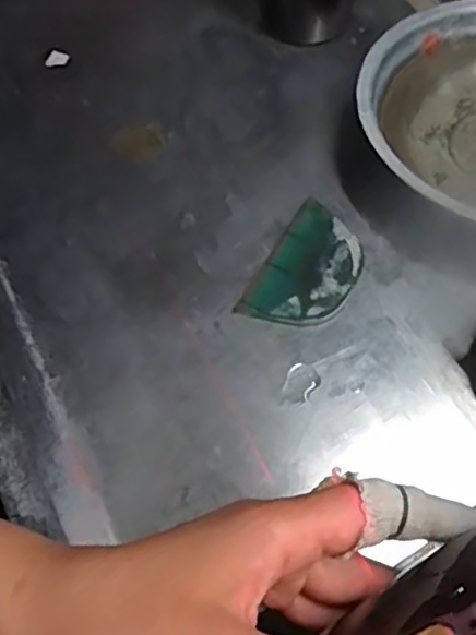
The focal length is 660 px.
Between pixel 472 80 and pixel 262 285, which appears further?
pixel 472 80

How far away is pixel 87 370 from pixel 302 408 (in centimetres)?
13.0

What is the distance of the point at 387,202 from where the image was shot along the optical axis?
1.468ft

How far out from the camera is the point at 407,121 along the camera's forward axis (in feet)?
1.514

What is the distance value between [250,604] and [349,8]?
1.569 feet

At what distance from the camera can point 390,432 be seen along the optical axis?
0.373 metres

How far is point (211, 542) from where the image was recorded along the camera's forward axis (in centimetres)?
22.6

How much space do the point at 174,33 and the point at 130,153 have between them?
0.125 metres

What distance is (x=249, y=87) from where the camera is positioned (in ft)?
1.674

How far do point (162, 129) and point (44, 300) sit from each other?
0.160 m

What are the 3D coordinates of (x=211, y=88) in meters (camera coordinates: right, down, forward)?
(-0.021, -0.180, 0.514)

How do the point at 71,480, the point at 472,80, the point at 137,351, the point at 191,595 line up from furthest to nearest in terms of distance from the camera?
the point at 472,80 > the point at 137,351 > the point at 71,480 > the point at 191,595

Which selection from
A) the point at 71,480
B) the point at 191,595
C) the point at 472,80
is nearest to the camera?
the point at 191,595

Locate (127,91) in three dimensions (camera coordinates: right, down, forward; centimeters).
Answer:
(-8.4, -17.3, 50.4)

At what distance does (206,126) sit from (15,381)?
22.8 centimetres

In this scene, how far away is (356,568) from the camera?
0.263 m

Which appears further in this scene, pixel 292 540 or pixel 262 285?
pixel 262 285

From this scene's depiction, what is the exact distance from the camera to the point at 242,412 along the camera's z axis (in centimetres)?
38.6

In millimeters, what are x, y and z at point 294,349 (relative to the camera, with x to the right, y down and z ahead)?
(34, 19, 401)

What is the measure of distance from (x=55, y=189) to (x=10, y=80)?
121 mm

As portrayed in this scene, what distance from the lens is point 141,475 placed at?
37.4 cm

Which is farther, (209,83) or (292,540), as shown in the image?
(209,83)

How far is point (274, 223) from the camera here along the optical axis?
44.7 cm
